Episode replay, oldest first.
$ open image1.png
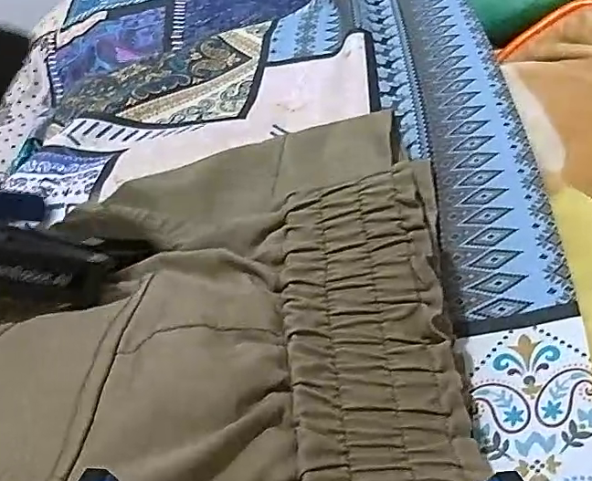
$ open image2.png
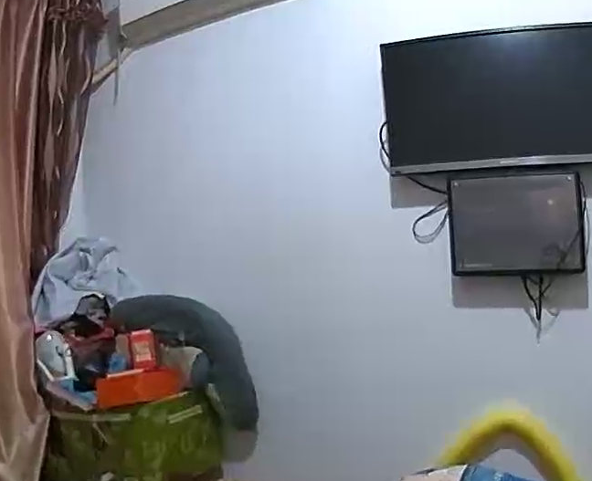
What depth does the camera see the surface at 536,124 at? Approximately 1501 mm.
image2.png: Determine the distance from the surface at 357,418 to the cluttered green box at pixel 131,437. Approximately 719 mm.
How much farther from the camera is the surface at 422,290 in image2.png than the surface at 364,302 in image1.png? 1518 mm.
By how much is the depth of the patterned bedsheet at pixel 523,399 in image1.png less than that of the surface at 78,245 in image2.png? 1947 mm.
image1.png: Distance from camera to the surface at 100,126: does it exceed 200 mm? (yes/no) Yes.
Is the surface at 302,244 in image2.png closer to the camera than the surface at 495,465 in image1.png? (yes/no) No.
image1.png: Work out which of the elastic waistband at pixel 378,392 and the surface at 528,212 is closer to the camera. The elastic waistband at pixel 378,392.
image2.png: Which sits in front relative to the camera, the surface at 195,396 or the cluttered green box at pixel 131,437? The cluttered green box at pixel 131,437.
